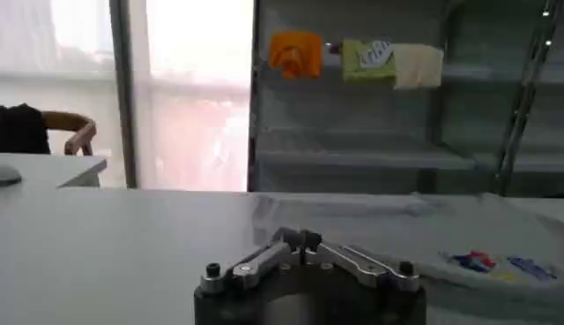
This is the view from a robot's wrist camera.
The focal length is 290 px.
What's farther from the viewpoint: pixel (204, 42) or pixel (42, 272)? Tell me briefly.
Pixel (204, 42) is the more distant one.
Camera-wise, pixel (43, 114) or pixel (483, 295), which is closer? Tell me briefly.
Pixel (483, 295), it seems.
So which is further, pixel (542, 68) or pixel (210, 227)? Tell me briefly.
Looks like pixel (542, 68).
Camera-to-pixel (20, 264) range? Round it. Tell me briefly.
Looks like 34 centimetres.
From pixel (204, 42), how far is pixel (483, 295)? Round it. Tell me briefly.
Roughly 152 centimetres in a straight line.
